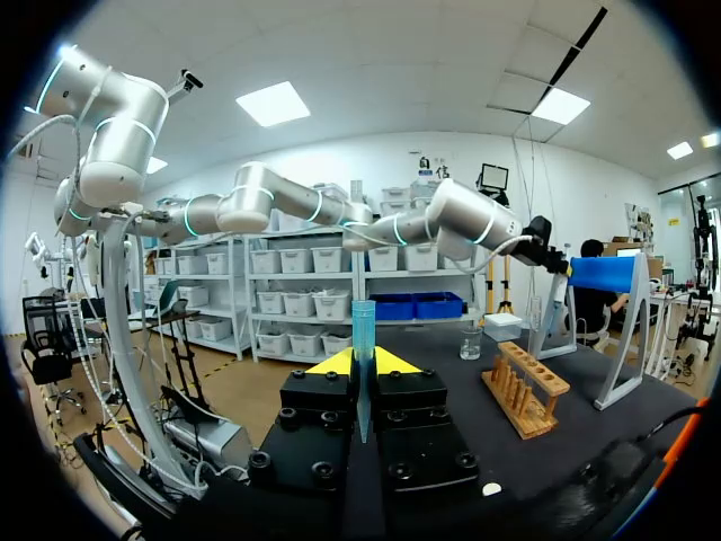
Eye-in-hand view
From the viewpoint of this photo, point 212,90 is 142.0 centimetres away.
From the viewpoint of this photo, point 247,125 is 216.9 centimetres away.
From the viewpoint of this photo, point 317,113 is 215.6 centimetres away.
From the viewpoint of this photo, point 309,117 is 222.6 centimetres away.
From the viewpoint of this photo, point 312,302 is 221.0 centimetres away.
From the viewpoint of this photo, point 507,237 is 40.3 centimetres away.
